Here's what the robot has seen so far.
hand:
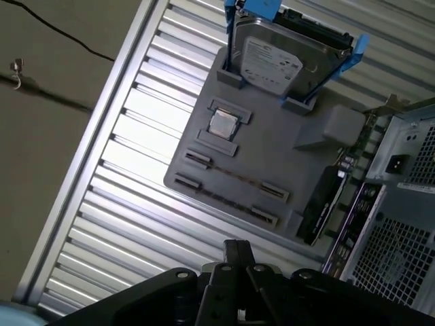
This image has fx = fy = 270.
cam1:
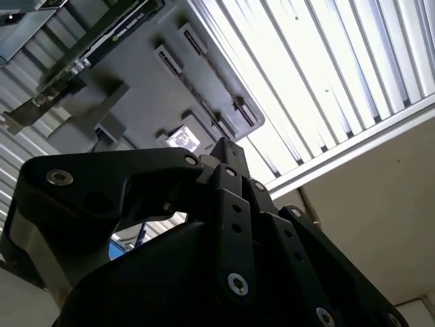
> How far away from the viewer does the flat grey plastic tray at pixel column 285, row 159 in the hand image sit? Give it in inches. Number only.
14.1
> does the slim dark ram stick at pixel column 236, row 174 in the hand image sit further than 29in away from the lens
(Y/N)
N.
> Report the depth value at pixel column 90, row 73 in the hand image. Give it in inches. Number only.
43.8
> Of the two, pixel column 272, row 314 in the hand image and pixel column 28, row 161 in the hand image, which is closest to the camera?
pixel column 272, row 314 in the hand image
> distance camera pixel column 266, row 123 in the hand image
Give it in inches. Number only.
14.1
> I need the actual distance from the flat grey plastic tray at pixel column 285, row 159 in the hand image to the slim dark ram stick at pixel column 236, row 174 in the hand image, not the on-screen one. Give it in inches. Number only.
2.7
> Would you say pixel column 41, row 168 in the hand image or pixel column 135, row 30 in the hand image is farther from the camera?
pixel column 41, row 168 in the hand image
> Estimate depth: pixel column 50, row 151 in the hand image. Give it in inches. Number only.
44.0
